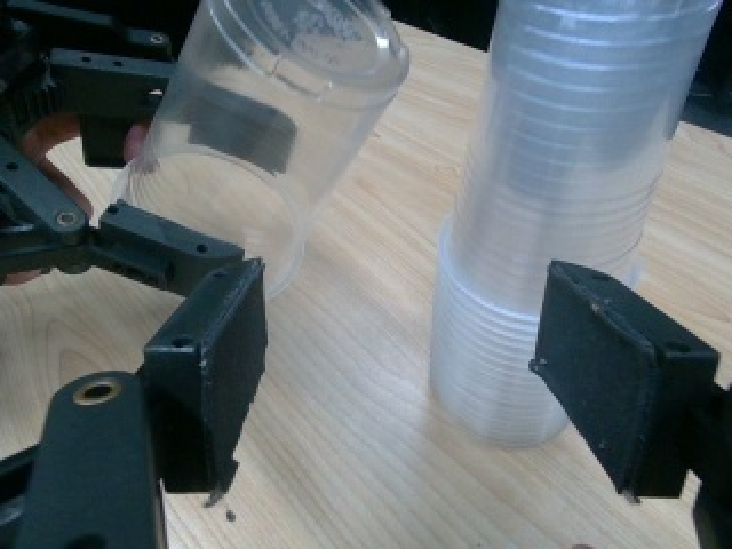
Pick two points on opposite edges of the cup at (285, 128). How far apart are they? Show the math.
Actual size ~ 4.9 cm
Opposite edges: (177, 68), (347, 163)
Apparent size = sqrt((347 - 177)**2 + (163 - 68)**2) = 195 px
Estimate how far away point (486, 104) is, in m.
0.145
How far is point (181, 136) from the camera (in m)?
0.130
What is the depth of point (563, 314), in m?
0.093
